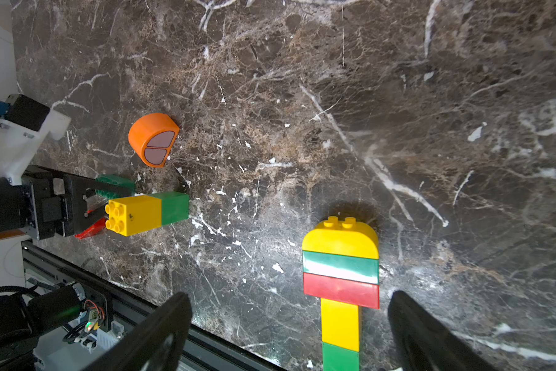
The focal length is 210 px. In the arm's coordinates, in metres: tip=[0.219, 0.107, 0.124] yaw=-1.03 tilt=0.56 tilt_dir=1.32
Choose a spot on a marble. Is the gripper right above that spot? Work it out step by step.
Marble: pixel (402, 115)
Going straight down, the gripper lands at: (333, 242)
Offset right in the picture ≈ 0.050 m
Offset up in the picture ≈ 0.098 m
Picture right, in the arm's axes = (cos(yaw), sin(yaw)) = (cos(-1.03), sin(-1.03)) = (0.515, -0.857)
Picture up, in the arm's axes = (-sin(yaw), cos(yaw)) = (0.857, 0.515)
Move = offset right × picture right + offset up × picture up = 0.050 × (0.515, -0.857) + 0.098 × (0.857, 0.515) = (0.110, 0.008) m
Goal = tip + move = (0.219, 0.107) + (0.110, 0.008) = (0.329, 0.115) m
Distance to move = √(0.110² + 0.008²) = 0.110 m
Lined up (within 0.02 m)? 0.110 ≥ 0.02, so no
